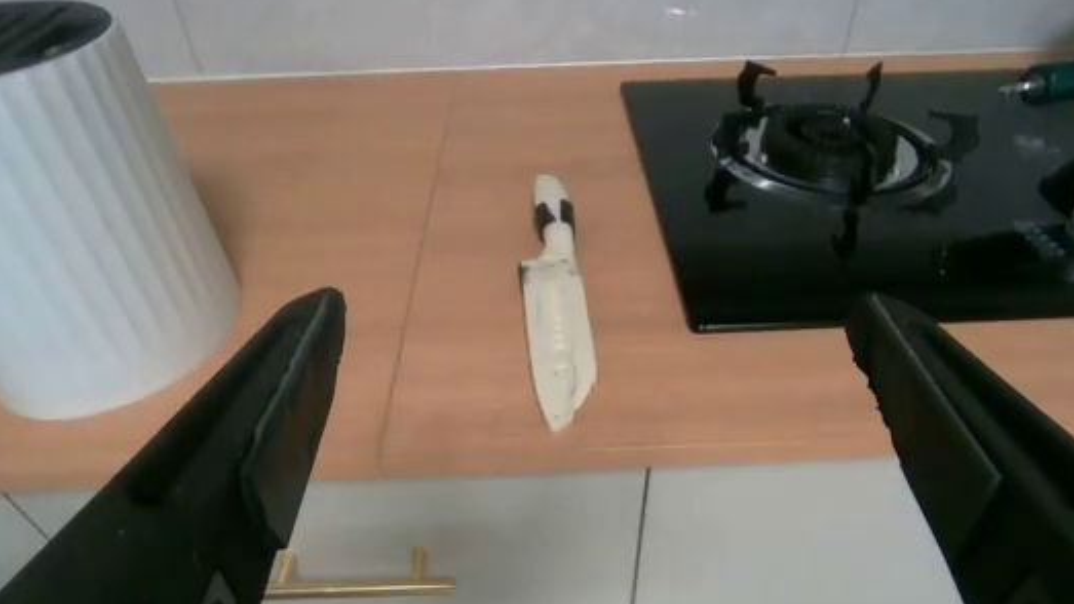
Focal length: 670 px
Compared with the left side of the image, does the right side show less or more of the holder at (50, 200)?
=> Less
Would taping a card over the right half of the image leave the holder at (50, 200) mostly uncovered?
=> Yes
